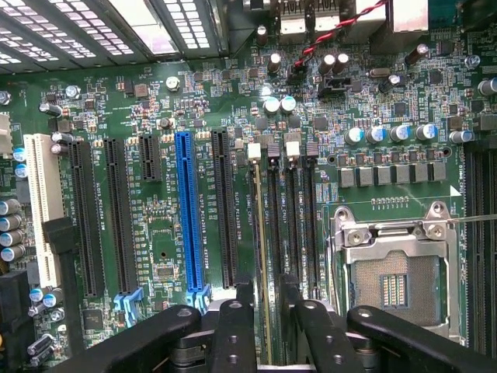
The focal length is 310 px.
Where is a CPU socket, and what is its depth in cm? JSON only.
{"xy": [392, 280], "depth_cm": 18.0}
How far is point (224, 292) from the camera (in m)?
0.183
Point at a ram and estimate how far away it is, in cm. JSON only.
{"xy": [261, 232], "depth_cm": 17.6}
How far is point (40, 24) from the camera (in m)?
0.127
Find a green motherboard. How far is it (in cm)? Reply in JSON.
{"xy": [155, 117], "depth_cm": 17.8}
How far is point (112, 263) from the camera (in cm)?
18.4
